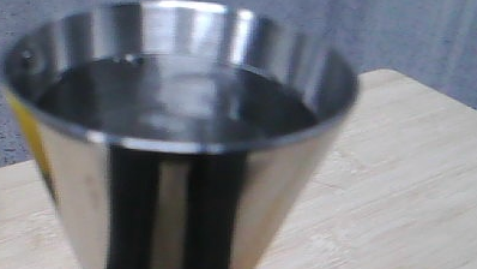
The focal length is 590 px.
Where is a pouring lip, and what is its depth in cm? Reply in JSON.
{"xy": [13, 70], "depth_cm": 8.0}
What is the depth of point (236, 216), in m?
0.068
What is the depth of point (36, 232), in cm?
22.3
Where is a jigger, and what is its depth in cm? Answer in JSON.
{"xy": [179, 123], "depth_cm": 9.4}
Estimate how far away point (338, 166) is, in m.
0.271
